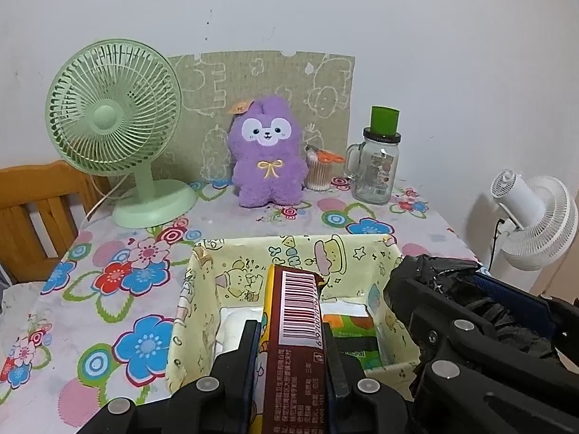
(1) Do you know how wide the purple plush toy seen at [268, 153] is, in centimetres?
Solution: It's about 12.9 centimetres across.
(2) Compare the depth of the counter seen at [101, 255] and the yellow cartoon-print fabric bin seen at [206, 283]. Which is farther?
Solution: The counter is deeper.
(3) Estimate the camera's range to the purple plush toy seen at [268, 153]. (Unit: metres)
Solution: About 0.493 metres.
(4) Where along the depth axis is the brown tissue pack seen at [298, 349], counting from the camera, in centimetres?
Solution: The camera is 8.7 centimetres from the brown tissue pack seen at [298, 349].
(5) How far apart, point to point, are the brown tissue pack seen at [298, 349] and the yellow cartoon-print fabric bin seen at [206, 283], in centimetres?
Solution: Around 19.7 centimetres.
